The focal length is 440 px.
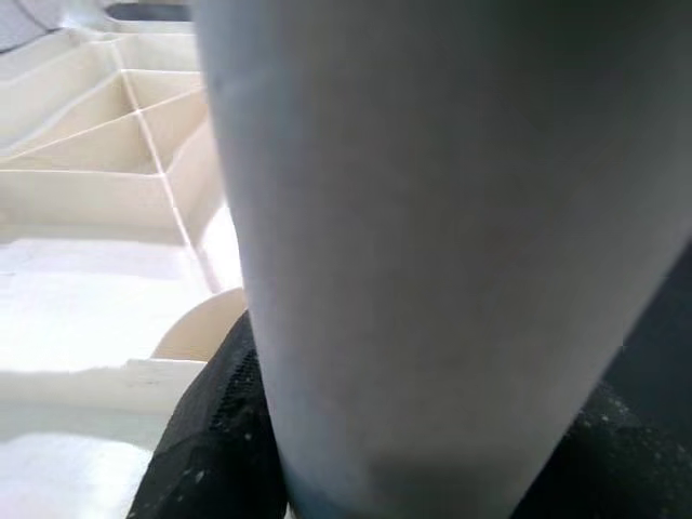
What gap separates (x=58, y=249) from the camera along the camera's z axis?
24.3 cm

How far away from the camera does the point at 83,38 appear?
0.429 meters

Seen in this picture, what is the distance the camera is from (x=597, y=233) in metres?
0.044

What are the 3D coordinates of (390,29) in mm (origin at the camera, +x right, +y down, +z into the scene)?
(4, -19, 37)

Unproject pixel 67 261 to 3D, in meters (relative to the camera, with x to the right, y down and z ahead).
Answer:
(-0.151, 0.003, 0.236)

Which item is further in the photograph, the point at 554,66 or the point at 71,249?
the point at 71,249

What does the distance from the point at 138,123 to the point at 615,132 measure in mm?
309

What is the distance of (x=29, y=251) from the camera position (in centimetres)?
23.9

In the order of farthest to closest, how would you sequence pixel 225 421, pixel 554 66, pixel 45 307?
pixel 45 307 → pixel 225 421 → pixel 554 66

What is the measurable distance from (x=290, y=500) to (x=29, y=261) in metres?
0.235

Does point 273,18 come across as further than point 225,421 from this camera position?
No

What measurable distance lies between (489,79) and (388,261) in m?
0.020

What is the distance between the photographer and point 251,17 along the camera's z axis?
3.9 cm

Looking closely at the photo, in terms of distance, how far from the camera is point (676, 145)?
39mm

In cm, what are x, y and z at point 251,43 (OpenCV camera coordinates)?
(-0.9, -1.9, 4.0)

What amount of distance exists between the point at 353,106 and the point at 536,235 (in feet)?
0.074

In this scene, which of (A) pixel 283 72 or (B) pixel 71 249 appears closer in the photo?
(A) pixel 283 72

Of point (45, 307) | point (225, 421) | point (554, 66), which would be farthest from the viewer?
point (45, 307)

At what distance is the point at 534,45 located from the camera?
0.036 m

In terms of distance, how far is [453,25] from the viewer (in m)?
0.036

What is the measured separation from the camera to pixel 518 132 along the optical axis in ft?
0.130
